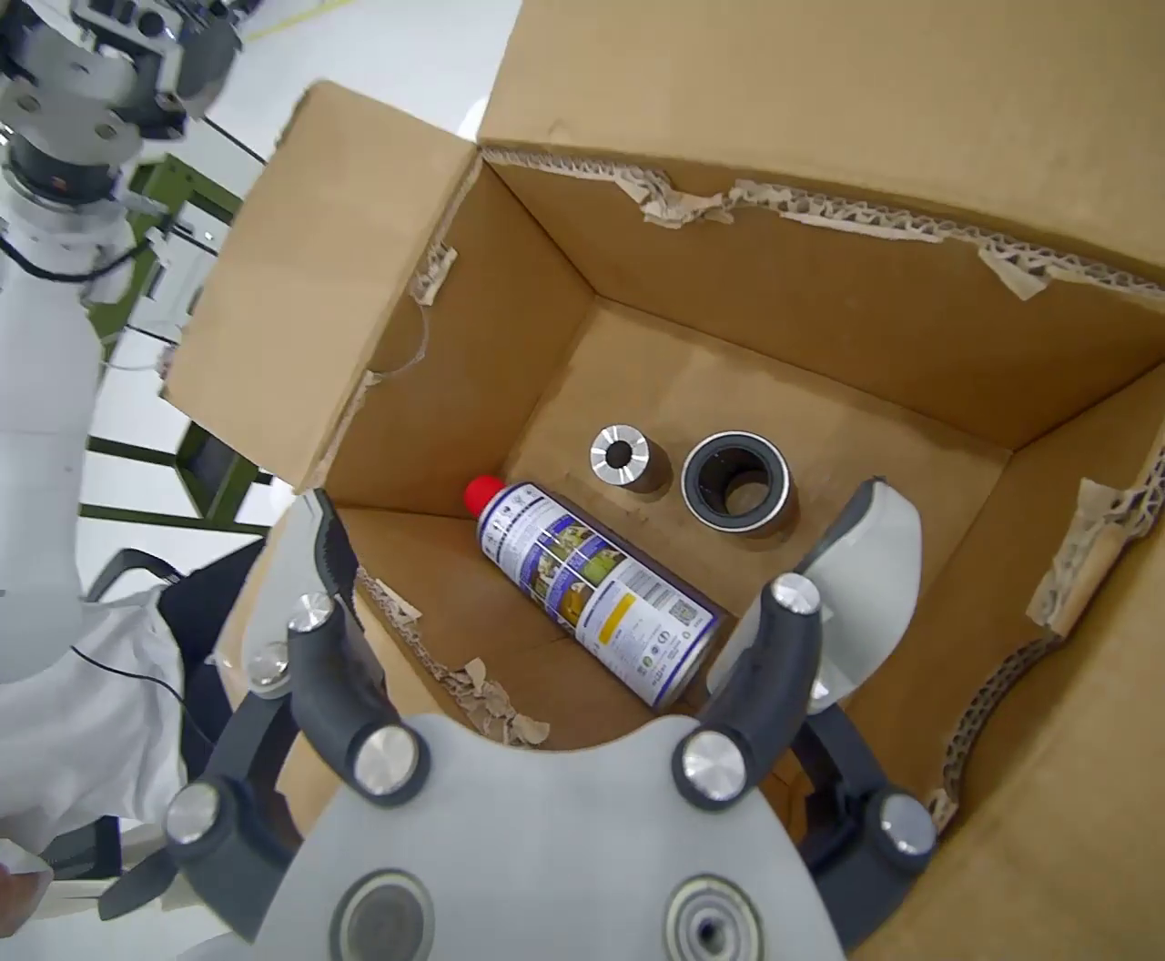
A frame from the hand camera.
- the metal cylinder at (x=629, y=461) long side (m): 0.06
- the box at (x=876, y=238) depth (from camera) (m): 0.13
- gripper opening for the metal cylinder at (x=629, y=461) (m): 0.04
